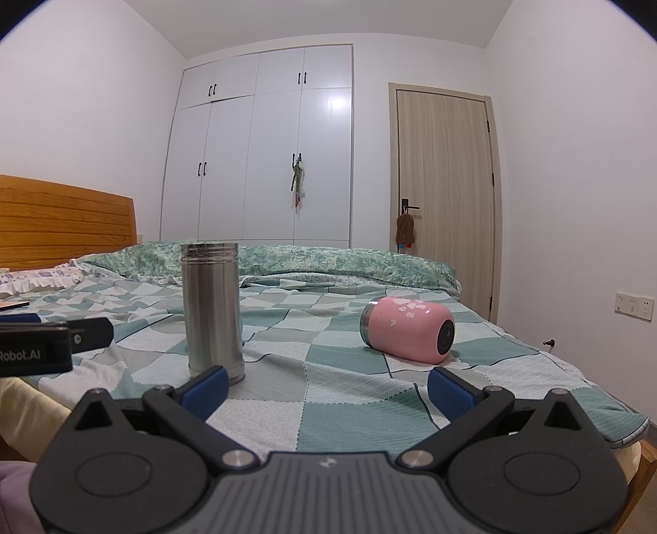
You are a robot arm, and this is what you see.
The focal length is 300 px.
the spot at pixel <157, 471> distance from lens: 1.8 inches
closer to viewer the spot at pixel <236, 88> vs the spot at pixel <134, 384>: the spot at pixel <134, 384>
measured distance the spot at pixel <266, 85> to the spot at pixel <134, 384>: 105.5 inches
